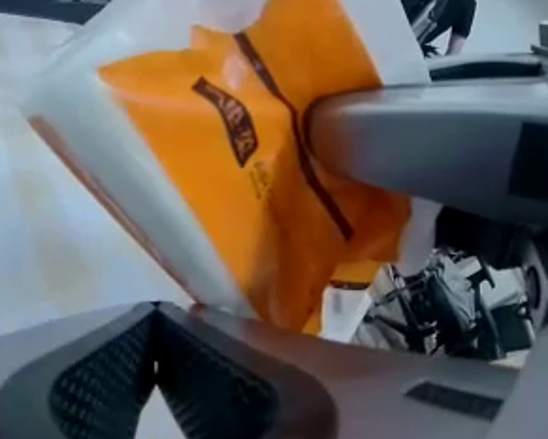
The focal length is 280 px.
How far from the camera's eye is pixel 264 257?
0.108 meters

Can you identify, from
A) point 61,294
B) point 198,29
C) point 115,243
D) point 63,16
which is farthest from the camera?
point 63,16

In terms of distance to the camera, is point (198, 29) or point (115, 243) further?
point (115, 243)

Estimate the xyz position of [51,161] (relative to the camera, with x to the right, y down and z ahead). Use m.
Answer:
(-0.183, -0.045, 0.185)

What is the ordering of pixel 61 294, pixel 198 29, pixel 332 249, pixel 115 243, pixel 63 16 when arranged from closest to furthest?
pixel 198 29 < pixel 332 249 < pixel 61 294 < pixel 115 243 < pixel 63 16

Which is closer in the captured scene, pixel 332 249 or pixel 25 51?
pixel 332 249

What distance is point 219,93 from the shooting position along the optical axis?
0.075 m

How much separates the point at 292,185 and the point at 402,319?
2.026m

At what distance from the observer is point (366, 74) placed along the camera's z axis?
10.7 cm

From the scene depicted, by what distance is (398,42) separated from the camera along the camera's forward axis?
0.331 feet

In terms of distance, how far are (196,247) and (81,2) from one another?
0.471 metres

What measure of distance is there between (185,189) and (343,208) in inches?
3.00

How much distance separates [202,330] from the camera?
0.242 ft

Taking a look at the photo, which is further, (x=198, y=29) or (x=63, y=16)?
(x=63, y=16)

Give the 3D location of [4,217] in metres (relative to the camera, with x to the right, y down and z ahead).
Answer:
(-0.182, 0.007, 0.139)

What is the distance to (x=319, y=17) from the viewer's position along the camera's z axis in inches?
3.42

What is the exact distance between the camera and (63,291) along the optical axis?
6.01 inches

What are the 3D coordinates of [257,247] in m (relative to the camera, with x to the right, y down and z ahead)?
(-0.006, 0.010, 0.104)

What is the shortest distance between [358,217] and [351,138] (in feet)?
0.109

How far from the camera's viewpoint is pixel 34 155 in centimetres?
17.5

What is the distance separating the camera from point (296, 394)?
0.048 m

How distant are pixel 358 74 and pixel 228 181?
0.220 feet
